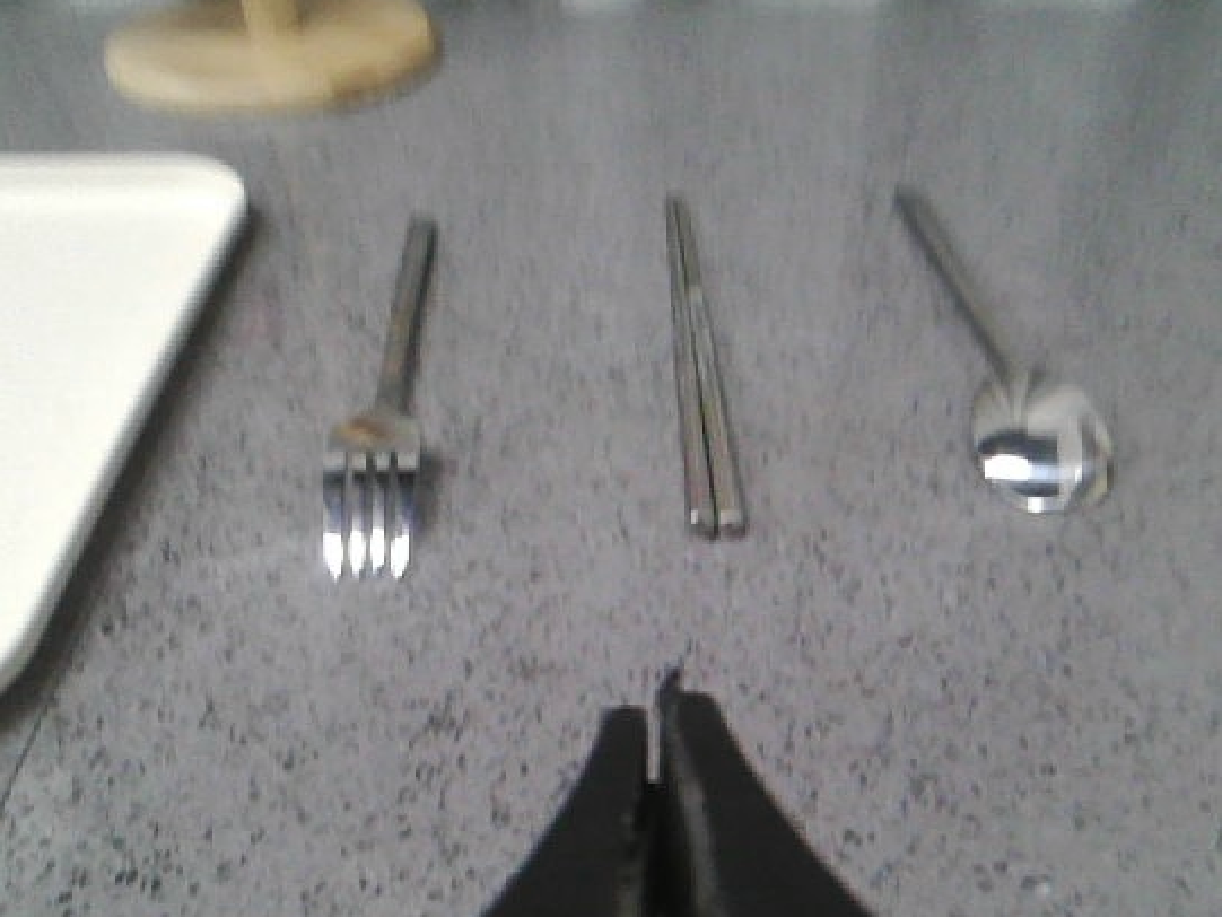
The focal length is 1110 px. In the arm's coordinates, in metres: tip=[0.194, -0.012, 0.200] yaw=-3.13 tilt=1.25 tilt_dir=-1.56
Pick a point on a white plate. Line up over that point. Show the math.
White plate: at (68, 263)
Where the gripper would land: below the picture
Error right in the picture ≈ -0.196 m
Error up in the picture ≈ 0.268 m
Picture right, in the arm's axes = (cos(yaw), sin(yaw)) = (cos(-3.13), sin(-3.13)) = (-1.000, -0.012)
Picture up, in the arm's axes = (-sin(yaw), cos(yaw)) = (0.012, -1.000)
Move = error right · picture right + error up · picture up = -0.196 · (-1.000, -0.012) + 0.268 · (0.012, -1.000) = (0.199, -0.266) m
New position = tip + move = (0.194, -0.012) + (0.199, -0.266) = (0.393, -0.278) m
Distance to move = √(0.199² + (-0.266)²) = 0.332 m
Already lined up (within 0.02 m)? 0.332 ≥ 0.02, so no
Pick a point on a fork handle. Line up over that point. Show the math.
Fork handle: at (394, 387)
Where the gripper would land: below the picture
Error right in the picture ≈ -0.077 m
Error up in the picture ≈ 0.198 m
Picture right, in the arm's axes = (cos(yaw), sin(yaw)) = (cos(-3.13), sin(-3.13)) = (-1.000, -0.012)
Picture up, in the arm's axes = (-sin(yaw), cos(yaw)) = (0.012, -1.000)
Move = error right · picture right + error up · picture up = -0.077 · (-1.000, -0.012) + 0.198 · (0.012, -1.000) = (0.079, -0.197) m
New position = tip + move = (0.194, -0.012) + (0.079, -0.197) = (0.273, -0.209) m
Distance to move = √(0.079² + (-0.197)²) = 0.212 m
Already lined up (within 0.02 m)? 0.212 ≥ 0.02, so no
